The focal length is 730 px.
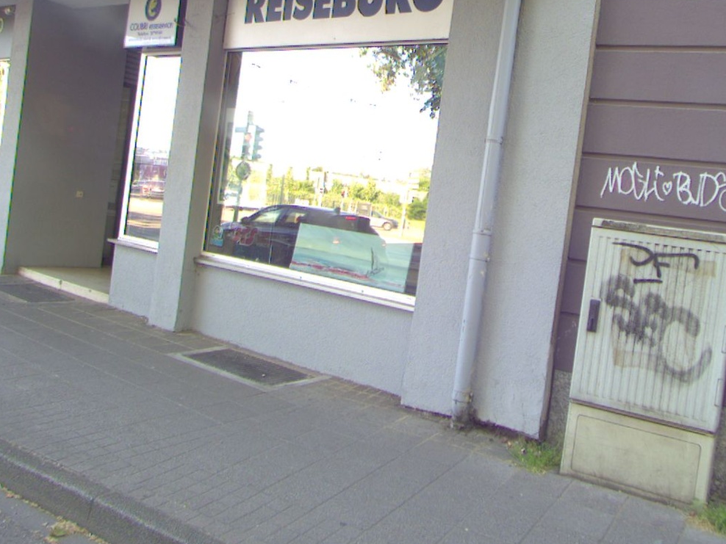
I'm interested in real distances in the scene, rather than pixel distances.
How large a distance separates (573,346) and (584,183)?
0.94m

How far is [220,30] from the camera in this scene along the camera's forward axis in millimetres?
6470

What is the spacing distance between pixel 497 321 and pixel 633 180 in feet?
3.82

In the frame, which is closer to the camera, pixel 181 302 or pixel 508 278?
pixel 508 278

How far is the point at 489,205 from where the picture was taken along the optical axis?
4450 millimetres

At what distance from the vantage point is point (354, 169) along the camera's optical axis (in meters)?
10.2

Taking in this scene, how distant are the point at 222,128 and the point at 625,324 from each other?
4.17 m

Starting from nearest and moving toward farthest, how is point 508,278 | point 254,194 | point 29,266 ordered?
point 508,278, point 254,194, point 29,266

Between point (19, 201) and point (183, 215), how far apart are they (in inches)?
129

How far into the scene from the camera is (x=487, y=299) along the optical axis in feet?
14.9

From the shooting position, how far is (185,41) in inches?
262

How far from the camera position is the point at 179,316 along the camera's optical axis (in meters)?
6.62

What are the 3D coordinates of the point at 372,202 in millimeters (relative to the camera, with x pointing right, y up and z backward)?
(143, 915, -9950)

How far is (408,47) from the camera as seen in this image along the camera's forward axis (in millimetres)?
5244

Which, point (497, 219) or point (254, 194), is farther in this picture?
point (254, 194)

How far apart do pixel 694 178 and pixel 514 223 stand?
107cm

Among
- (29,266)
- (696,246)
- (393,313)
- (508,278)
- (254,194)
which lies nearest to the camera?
(696,246)

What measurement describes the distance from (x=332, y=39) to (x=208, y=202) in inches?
75.2

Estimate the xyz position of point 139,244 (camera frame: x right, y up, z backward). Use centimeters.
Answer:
(-220, 27, -734)

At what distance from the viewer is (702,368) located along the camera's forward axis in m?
3.61

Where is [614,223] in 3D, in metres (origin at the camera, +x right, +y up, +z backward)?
(1.41, 0.26, -3.95)

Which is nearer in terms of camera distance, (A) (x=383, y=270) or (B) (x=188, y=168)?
(A) (x=383, y=270)

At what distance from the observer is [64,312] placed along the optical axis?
718 cm
